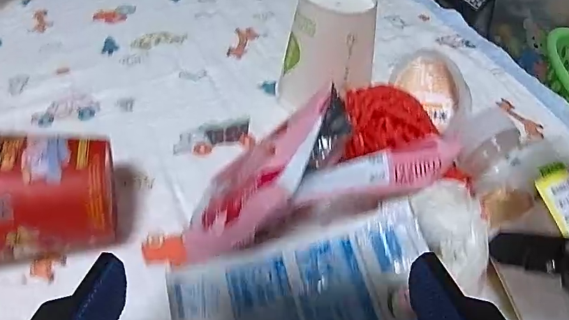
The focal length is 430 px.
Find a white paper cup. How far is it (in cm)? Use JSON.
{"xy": [336, 17], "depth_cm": 26.0}
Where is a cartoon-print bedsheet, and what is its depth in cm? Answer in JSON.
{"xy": [158, 59], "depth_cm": 35.5}
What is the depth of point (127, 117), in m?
0.301
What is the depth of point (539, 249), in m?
0.156
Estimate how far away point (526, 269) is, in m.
0.163
